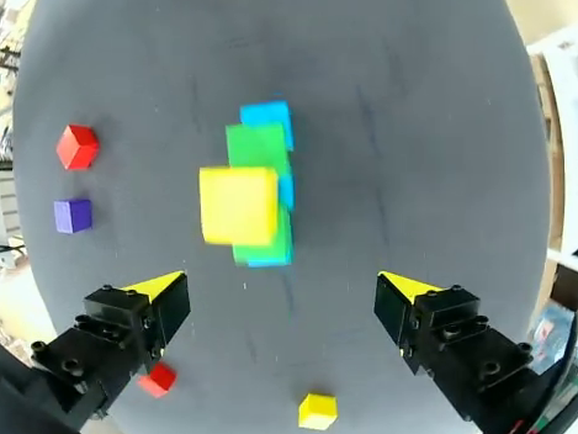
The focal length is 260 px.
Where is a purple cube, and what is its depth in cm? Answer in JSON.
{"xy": [74, 212], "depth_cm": 18.1}
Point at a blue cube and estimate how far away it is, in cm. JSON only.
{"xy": [256, 114], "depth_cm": 16.1}
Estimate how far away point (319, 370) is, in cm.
20.5
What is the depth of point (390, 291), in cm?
8.9
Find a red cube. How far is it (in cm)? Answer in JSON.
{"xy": [79, 144], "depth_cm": 17.2}
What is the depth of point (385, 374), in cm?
20.2
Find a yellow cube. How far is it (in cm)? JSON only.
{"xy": [238, 196], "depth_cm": 10.6}
